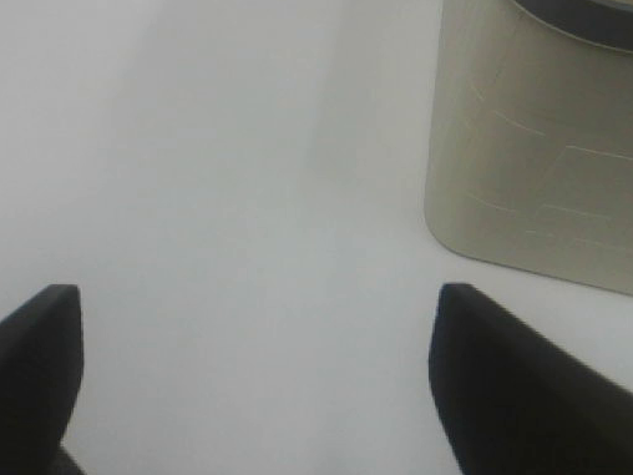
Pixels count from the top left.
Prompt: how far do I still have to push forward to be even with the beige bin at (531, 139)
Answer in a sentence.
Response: The beige bin at (531, 139) lies ahead of the gripper tips, along the gripper axis, by 179 millimeters.

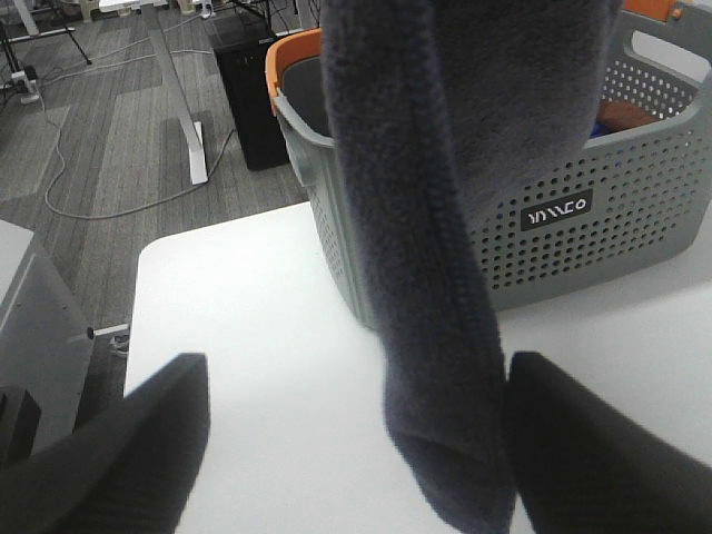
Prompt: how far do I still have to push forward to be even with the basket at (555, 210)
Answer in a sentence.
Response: The basket at (555, 210) lies ahead of the gripper tips, along the gripper axis, by 312 millimeters.

